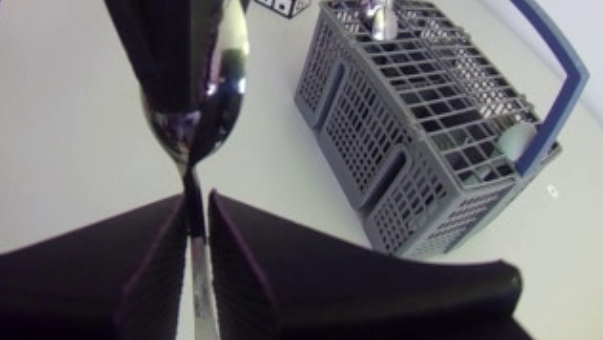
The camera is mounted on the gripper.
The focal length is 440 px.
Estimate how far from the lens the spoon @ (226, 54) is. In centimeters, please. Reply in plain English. It's about 8.7 cm away.
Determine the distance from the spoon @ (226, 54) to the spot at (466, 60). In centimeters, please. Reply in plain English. Estimated: 34.3 cm.
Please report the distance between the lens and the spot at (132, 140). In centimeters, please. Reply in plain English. Around 36.8 cm.
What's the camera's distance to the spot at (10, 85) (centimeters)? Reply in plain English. Somewhere near 36.2 cm.
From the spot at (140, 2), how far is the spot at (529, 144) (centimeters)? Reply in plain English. Roughly 28.6 cm in a straight line.
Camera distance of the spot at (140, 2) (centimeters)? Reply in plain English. I'd estimate 8.4 cm.
